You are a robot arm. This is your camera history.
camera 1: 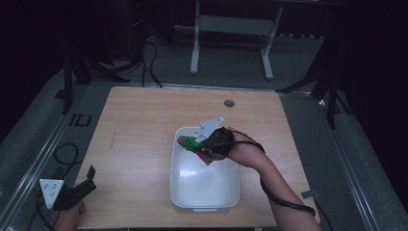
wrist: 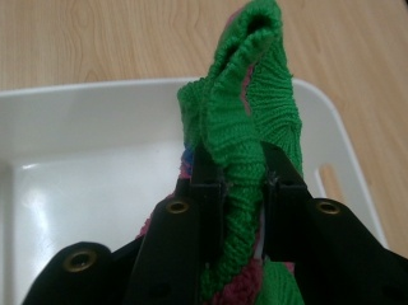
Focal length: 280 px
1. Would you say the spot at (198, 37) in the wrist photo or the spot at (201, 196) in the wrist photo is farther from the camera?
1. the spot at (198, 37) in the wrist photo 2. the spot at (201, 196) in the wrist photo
1
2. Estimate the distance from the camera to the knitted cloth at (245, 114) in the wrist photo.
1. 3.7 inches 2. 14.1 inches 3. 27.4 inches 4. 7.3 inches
1
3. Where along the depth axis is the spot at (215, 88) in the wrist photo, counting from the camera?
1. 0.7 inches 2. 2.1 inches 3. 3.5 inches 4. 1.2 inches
3
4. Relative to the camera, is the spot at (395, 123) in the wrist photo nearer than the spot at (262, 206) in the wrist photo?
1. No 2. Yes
1
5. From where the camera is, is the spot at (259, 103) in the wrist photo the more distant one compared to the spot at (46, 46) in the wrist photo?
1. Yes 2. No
2
